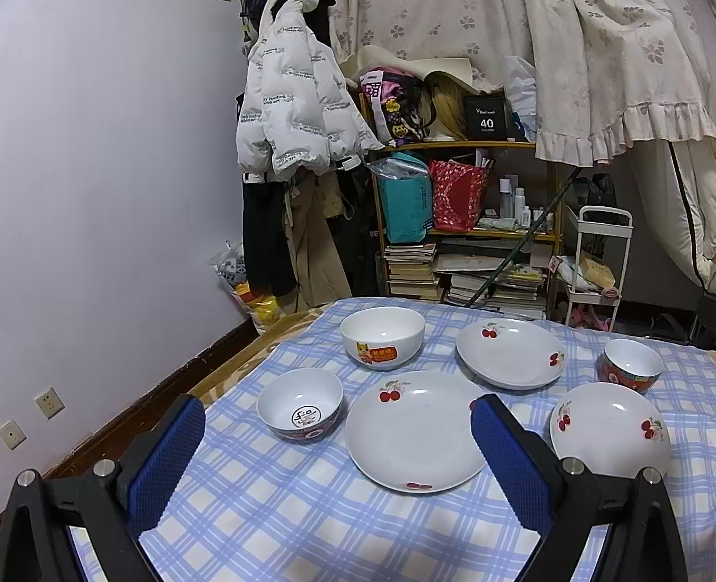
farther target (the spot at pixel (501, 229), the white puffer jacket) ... spot at pixel (501, 229)
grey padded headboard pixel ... not visible
